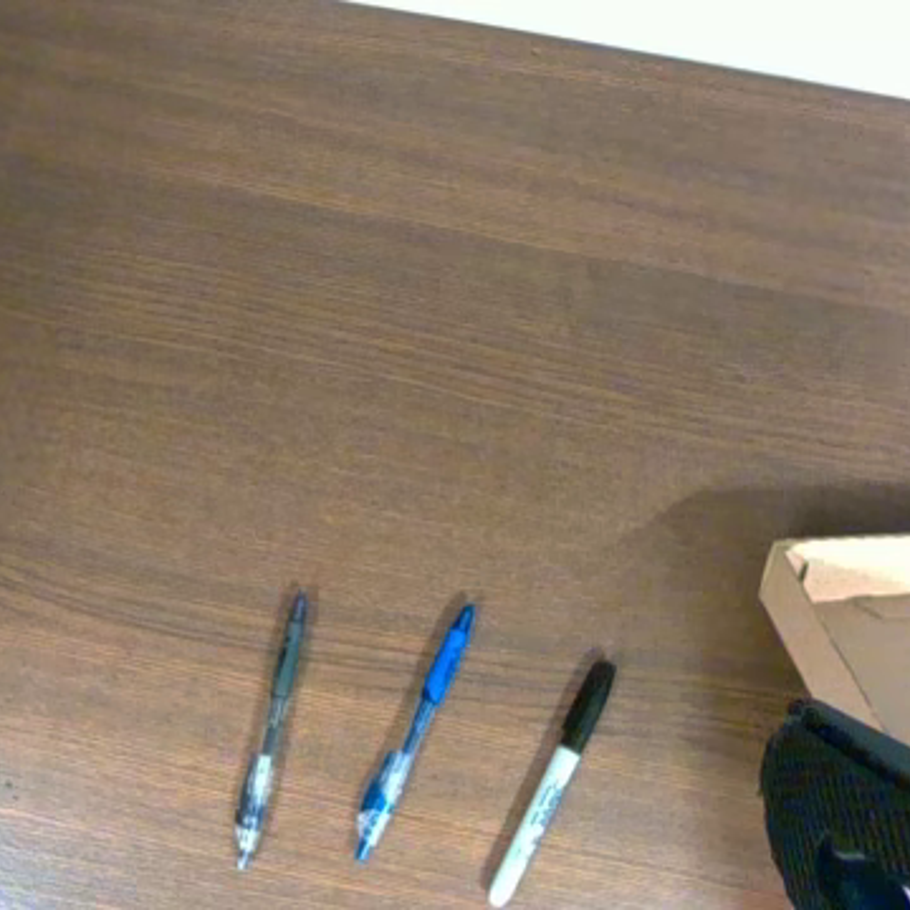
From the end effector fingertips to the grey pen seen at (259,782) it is 37.1 cm.
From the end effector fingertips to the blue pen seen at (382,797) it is 36.5 cm.
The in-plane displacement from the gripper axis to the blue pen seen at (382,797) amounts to 0.1 cm to the right and 27.8 cm down.
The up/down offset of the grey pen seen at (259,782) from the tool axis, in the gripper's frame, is 27.3 cm down.
